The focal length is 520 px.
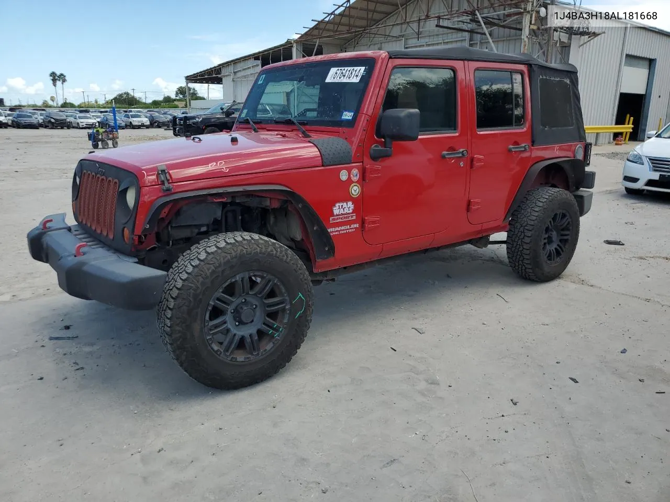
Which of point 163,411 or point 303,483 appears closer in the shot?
point 303,483

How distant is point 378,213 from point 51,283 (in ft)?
10.9

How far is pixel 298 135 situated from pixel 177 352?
1.74 m

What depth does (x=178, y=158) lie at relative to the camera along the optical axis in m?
2.99

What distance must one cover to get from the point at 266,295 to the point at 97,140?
17.6 meters

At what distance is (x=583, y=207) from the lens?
539 cm

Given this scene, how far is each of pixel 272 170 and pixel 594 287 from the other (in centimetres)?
346

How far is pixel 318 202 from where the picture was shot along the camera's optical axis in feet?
11.0

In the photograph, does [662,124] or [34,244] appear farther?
[662,124]

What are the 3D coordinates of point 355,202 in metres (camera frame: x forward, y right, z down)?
(3.53, 0.14, -0.33)

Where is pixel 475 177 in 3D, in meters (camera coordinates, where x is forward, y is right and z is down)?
(4.23, 1.14, -0.60)

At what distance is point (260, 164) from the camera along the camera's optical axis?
3127 mm

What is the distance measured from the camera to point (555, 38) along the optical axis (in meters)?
19.2

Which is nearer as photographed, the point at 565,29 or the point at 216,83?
the point at 565,29

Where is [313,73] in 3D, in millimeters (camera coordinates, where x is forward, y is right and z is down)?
(3959, -165, -1348)

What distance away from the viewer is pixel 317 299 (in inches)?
185

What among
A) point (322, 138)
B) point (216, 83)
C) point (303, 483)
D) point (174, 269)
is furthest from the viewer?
point (216, 83)

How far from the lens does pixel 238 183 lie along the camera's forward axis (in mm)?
3055

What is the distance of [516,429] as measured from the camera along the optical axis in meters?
2.77

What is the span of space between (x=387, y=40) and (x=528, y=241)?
2415 cm

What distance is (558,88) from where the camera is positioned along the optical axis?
498 cm

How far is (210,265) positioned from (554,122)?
12.0 feet

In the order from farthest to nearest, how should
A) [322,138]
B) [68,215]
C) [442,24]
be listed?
1. [442,24]
2. [68,215]
3. [322,138]
